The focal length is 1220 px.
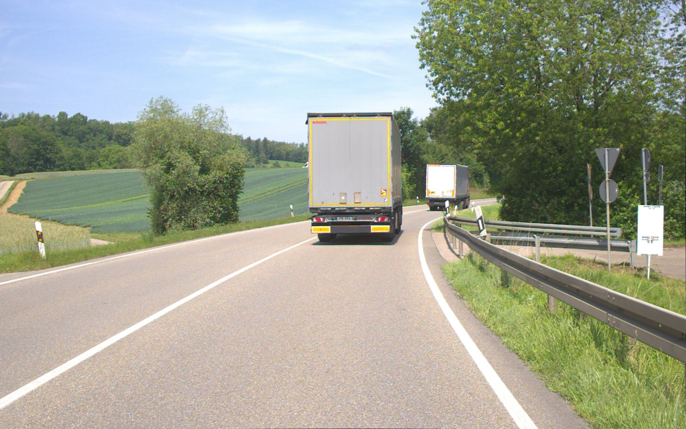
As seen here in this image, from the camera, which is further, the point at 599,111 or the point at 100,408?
the point at 599,111

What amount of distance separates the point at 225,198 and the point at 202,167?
9.65 ft

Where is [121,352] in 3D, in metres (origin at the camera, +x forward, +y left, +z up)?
(11.84, 2.12, -1.37)

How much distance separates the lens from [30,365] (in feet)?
36.3

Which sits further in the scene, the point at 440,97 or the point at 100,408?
the point at 440,97

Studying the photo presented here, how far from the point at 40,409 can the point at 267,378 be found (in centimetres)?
217

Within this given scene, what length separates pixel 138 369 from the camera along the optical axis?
1077 centimetres

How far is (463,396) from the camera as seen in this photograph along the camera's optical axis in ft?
30.9

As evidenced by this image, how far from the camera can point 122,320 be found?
14912mm

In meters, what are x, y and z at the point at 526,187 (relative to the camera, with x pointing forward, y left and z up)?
(49.85, -7.57, 0.91)

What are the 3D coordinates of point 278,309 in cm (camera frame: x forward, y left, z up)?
(1628, 83, -131)

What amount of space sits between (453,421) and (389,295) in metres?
10.4

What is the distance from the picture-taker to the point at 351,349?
12226 mm

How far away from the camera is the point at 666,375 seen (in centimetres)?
958

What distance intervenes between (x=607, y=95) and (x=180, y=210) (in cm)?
3621

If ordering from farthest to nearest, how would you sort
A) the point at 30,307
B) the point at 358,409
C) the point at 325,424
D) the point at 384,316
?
the point at 30,307, the point at 384,316, the point at 358,409, the point at 325,424

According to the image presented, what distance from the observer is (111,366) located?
10947 millimetres

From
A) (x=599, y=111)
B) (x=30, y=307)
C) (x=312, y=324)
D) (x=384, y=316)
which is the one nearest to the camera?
(x=312, y=324)

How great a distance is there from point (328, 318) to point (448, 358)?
3.88 meters

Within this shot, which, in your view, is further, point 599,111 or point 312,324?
point 599,111

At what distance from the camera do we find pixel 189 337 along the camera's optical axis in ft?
43.4

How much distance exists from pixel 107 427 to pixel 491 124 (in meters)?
39.9

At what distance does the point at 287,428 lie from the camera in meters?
8.04
